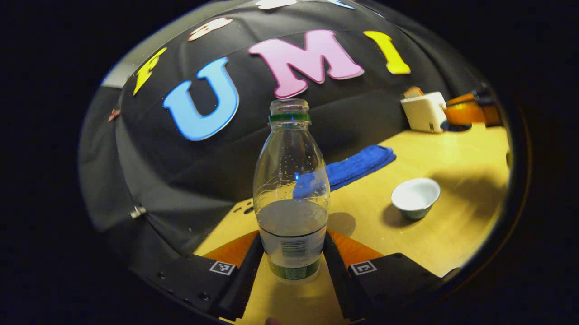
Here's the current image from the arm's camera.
Straight-line distance, pixel (206, 218) to pixel (237, 107)?
1. 24.5 in 2. 17.2 in
Answer:
1
Estimate how far pixel (195, 87) lies from pixel (279, 178) in the physical scene.
1. 41.1 in 2. 23.0 in
Answer:
2
Which one is more in the foreground, pixel (250, 169) or pixel (237, 107)?
1. pixel (250, 169) 2. pixel (237, 107)
Answer:
2
Work out whether pixel (206, 218) or pixel (410, 121) is the more distant one.
1. pixel (410, 121) 2. pixel (206, 218)
Answer:
2
Determine the distance from pixel (250, 169) to pixel (410, 121).
1. 43.9 in 2. 18.6 in 3. 28.5 in
Answer:
3
Tell which is farther away: pixel (279, 178) or pixel (195, 87).
1. pixel (195, 87) 2. pixel (279, 178)
Answer:
1
